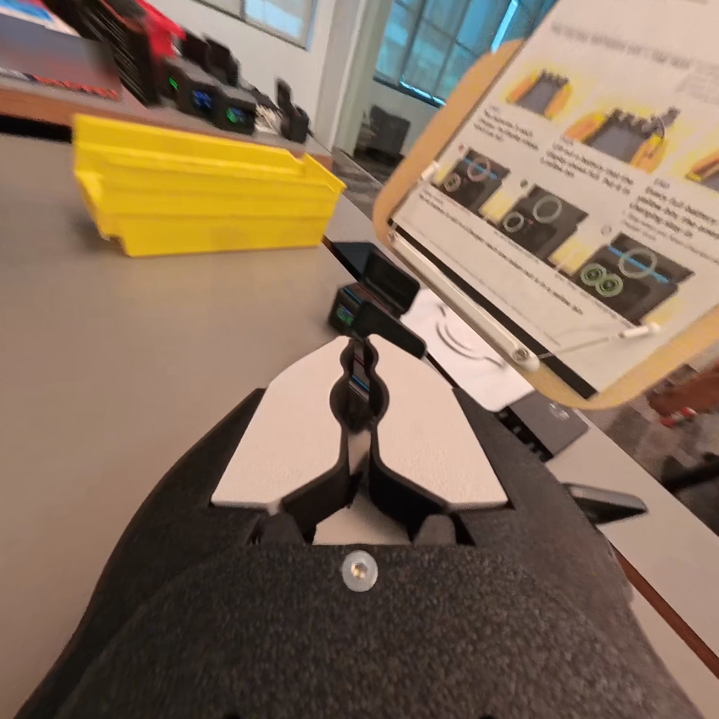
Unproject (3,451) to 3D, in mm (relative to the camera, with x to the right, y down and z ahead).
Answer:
(-224, 58, 190)

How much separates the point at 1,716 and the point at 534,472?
0.239 meters

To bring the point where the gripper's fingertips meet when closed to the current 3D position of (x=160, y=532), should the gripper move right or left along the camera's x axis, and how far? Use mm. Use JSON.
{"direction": "left", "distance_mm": 39}

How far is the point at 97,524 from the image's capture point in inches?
7.12

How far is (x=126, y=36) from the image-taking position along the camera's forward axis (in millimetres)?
473

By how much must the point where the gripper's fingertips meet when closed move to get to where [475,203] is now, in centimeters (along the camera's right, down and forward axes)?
(12.1, -15.4, 17.1)

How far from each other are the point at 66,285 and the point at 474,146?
43.2cm

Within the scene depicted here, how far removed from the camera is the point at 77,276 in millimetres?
299

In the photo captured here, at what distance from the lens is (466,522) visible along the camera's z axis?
0.197ft

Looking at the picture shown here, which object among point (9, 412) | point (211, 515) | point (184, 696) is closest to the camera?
point (184, 696)

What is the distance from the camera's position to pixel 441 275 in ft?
1.071

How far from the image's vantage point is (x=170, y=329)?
294 mm

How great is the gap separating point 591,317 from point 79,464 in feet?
1.301

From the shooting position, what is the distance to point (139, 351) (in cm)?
26.6

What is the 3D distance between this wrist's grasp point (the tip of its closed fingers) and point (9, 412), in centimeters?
24.9

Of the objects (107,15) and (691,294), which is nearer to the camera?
(107,15)

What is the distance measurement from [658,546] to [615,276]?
0.285 m

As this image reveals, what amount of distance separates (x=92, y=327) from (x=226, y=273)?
15.4cm

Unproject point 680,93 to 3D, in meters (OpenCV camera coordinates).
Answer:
(0.249, -0.207, 0.235)

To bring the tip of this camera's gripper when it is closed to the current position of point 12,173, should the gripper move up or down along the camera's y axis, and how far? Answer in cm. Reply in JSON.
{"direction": "up", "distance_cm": 22.2}

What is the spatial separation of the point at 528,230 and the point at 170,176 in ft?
1.160

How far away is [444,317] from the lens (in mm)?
466

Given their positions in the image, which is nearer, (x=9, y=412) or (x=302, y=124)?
(x=9, y=412)

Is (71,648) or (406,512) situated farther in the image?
(406,512)

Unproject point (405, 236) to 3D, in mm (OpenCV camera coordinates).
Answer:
(54, -145, 355)

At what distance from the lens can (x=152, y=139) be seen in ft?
1.160

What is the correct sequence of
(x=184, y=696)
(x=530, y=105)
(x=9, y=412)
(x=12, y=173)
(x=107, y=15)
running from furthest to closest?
(x=12, y=173)
(x=530, y=105)
(x=9, y=412)
(x=107, y=15)
(x=184, y=696)
